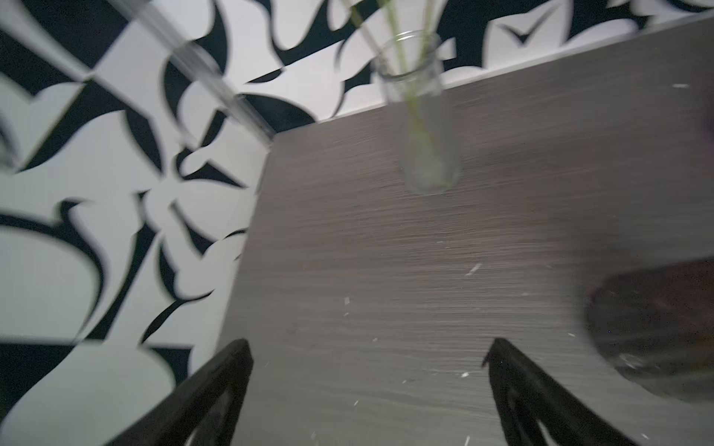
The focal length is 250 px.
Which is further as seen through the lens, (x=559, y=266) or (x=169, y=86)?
(x=169, y=86)

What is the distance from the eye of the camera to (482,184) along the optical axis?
38.6 centimetres

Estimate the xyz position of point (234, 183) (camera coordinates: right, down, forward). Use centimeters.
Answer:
(-31.1, -6.7, 58.6)

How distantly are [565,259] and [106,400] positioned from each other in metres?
0.65

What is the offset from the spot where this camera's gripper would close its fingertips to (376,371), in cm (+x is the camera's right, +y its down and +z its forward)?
(1.4, 14.4, 23.4)

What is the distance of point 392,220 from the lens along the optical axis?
414mm

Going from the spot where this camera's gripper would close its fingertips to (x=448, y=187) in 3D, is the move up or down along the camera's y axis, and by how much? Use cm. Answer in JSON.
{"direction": "up", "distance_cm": 8.9}

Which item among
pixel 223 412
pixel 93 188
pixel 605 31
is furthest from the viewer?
pixel 605 31

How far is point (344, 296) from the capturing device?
387 millimetres

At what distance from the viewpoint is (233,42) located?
0.48 m

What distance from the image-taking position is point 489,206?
1.204ft

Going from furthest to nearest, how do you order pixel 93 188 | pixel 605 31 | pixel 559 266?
pixel 605 31 > pixel 93 188 > pixel 559 266

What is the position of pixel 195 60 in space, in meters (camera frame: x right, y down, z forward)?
(-0.344, -0.286, 0.499)

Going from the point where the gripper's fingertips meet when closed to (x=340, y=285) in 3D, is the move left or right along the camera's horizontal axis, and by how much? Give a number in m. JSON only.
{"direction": "left", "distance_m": 0.040}

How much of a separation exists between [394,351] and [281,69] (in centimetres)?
53.3

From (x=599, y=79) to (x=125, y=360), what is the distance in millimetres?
838

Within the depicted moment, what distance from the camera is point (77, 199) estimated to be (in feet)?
1.13

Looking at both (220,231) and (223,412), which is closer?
(223,412)

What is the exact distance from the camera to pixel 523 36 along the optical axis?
17.07 inches

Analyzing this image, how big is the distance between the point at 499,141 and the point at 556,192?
11.4 cm

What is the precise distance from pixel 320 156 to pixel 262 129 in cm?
21.9

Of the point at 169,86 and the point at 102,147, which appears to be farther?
the point at 169,86

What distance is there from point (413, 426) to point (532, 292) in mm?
205

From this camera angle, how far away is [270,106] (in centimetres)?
59.8

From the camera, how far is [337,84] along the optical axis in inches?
21.19

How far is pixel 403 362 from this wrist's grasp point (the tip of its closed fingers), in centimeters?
26.6

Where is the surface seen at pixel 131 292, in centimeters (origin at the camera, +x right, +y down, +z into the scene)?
(-36.9, 11.6, 39.1)
